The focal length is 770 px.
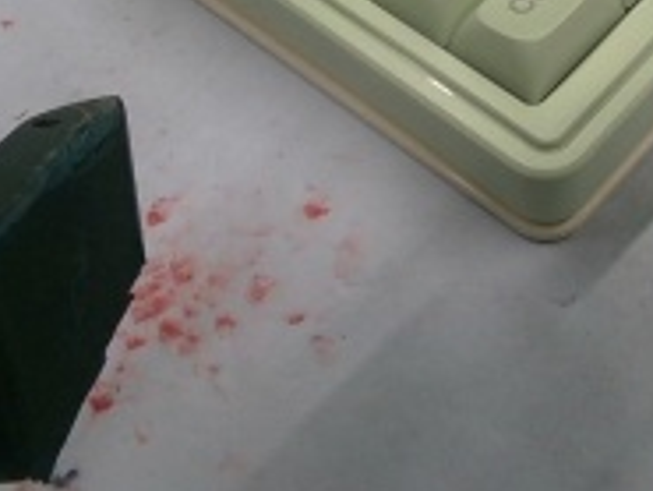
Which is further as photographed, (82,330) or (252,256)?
(252,256)

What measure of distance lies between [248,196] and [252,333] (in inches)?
1.09

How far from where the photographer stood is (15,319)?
2.98 inches

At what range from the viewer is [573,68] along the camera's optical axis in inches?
4.60

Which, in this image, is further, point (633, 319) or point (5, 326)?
point (633, 319)

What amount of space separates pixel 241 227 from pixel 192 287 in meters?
0.01

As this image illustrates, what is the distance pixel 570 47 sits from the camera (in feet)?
0.37

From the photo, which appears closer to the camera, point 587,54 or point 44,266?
point 44,266

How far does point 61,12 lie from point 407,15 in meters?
0.10

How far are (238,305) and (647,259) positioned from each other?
7.0cm

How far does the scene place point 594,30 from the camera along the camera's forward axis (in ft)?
0.38

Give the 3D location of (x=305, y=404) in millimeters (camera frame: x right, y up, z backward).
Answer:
(-3, -26, -128)

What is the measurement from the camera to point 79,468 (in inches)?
5.28

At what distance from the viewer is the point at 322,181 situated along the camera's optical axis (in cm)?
14.5

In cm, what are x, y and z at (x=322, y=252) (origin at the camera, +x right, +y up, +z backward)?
(0.0, -0.1, -13.8)

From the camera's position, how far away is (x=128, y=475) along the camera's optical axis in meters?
0.13

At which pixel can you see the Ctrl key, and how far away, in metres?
[534,1], 0.113 metres

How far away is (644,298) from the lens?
0.390 feet
